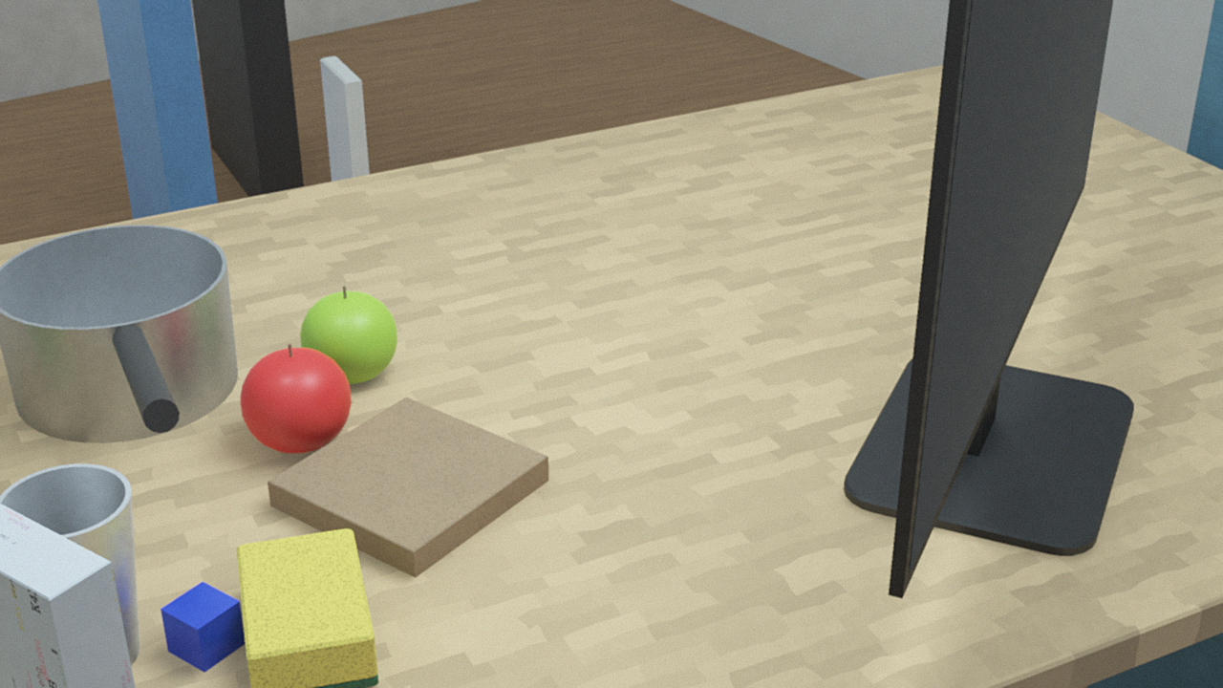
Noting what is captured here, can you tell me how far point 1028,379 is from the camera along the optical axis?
1.218 metres

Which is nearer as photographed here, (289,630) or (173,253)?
(289,630)

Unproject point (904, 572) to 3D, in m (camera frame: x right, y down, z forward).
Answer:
(0.157, 0.122, 0.862)

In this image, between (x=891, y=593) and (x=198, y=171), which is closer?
(x=891, y=593)

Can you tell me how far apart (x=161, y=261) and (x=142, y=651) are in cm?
40.3

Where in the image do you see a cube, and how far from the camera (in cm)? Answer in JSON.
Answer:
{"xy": [203, 626], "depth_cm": 93.3}

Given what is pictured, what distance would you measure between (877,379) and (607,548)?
29.9 cm

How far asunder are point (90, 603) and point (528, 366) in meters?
0.553

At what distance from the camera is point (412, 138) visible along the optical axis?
4.173 metres

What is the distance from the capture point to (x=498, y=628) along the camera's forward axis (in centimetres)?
98.1

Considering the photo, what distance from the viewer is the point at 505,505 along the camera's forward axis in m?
1.083

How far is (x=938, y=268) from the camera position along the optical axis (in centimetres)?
77.3

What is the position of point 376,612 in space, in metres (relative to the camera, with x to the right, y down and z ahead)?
(-0.145, 0.165, 0.994)

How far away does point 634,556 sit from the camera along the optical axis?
1.043 metres

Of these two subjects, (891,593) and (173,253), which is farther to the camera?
(173,253)

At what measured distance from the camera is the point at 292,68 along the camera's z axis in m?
4.637

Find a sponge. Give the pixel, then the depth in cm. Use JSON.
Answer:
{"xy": [307, 612], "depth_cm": 93.5}

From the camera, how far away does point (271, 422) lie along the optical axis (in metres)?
1.110

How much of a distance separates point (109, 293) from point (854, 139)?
771 millimetres
